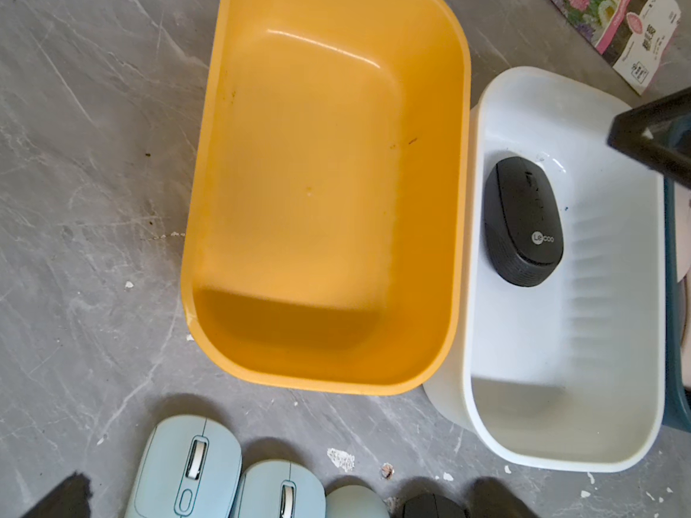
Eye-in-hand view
point (635, 446) vs point (106, 19) farther: point (635, 446)
point (528, 397) distance from lens (inches): 14
point (54, 265) range from camera (inches): 8
distance camera to point (522, 476) (inches): 13
which nearer point (387, 185) vs point (177, 249): point (177, 249)
